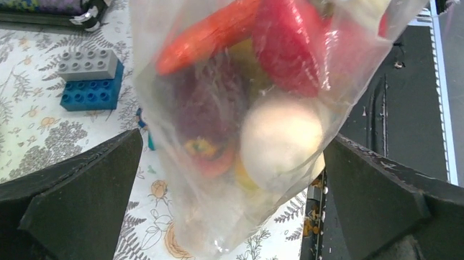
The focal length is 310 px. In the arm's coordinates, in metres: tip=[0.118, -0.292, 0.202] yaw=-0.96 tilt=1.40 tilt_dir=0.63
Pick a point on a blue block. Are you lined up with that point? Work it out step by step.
Blue block: at (88, 95)
Going straight down, the gripper lands at: (250, 211)
Offset right in the image ≈ -0.190 m
Offset up in the image ≈ 0.130 m
Image right, in the arm's axes = (cos(yaw), sin(yaw)) = (cos(-0.96), sin(-0.96)) = (0.574, -0.819)
Image up, in the arm's axes = (-sin(yaw), cos(yaw)) = (0.819, 0.574)
Move = offset right × image right + offset up × image up = -0.190 × (0.574, -0.819) + 0.130 × (0.819, 0.574) = (-0.003, 0.230) m
Target = tip + move = (0.118, -0.292) + (-0.003, 0.230) = (0.115, -0.062) m
Distance to move = √((-0.003)² + 0.230²) = 0.230 m
Lined up (within 0.02 m)? 0.230 ≥ 0.02, so no
